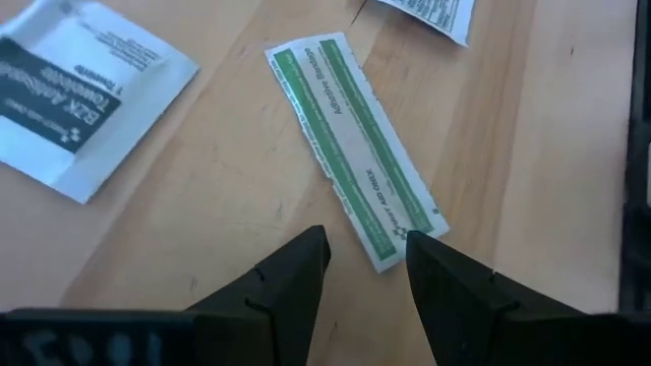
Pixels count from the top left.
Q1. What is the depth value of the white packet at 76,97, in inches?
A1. Approx. 3.4 inches

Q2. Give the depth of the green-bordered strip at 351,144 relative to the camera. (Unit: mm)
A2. Approx. 96 millimetres

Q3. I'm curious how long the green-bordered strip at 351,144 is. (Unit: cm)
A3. Approx. 6.9 centimetres

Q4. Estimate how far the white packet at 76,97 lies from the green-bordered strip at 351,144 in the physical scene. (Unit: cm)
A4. Approx. 7.6 centimetres

